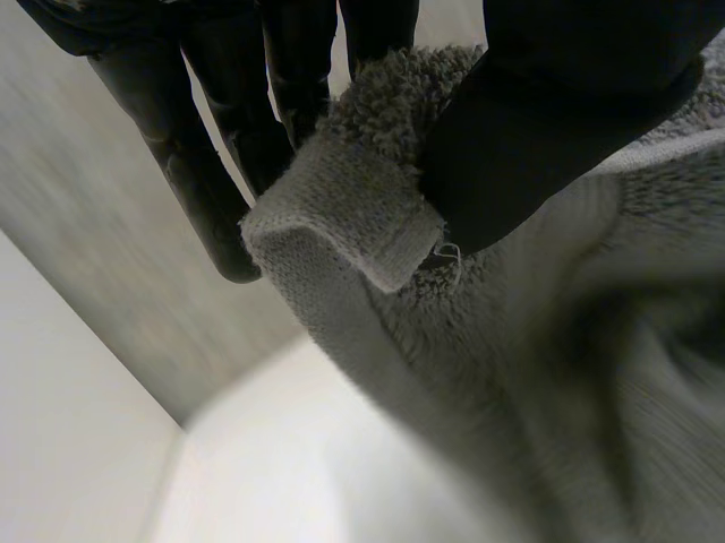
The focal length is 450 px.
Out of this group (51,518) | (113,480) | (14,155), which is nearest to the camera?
(51,518)

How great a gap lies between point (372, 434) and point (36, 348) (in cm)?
37.7

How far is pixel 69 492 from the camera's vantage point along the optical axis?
1.265 feet

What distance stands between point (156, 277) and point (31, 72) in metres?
0.28

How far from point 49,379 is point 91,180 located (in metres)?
0.26

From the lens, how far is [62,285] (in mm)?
585

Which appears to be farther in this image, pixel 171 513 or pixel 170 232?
pixel 170 232

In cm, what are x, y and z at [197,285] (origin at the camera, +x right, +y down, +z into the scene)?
(-23.2, 1.5, 62.1)

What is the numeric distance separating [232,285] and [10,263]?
0.26m

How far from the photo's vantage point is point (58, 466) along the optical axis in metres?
0.39

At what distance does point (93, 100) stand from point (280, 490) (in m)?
0.51

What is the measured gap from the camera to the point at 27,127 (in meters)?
0.54

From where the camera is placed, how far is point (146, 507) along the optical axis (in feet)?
1.50

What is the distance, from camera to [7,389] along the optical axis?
40.3cm

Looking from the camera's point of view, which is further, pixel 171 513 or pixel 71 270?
pixel 71 270

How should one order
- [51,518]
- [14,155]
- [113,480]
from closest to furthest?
[51,518] < [113,480] < [14,155]

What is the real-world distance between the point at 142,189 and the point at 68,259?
5.27 inches

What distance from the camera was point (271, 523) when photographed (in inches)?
13.51

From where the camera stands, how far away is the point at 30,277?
0.55 m

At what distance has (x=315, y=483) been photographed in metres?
0.35

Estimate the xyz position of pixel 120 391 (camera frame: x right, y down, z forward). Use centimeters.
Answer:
(-30.8, 14.8, 55.9)

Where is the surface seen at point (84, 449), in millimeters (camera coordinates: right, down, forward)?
(-276, 173, 436)

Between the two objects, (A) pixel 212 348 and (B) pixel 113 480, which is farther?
(A) pixel 212 348
